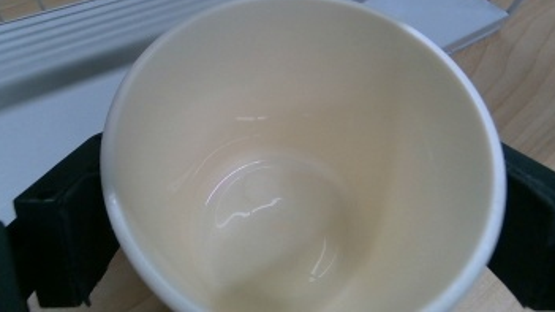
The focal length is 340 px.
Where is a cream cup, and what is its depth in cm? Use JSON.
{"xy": [302, 162], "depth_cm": 13.2}
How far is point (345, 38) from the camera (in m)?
0.09
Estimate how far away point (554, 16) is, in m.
0.28
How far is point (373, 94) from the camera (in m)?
0.10
